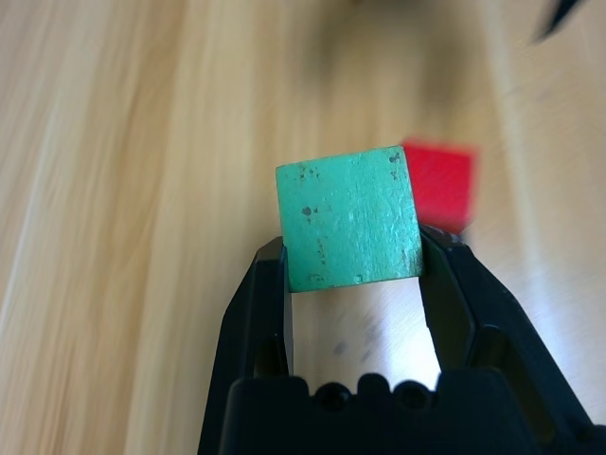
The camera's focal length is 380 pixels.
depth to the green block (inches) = 5
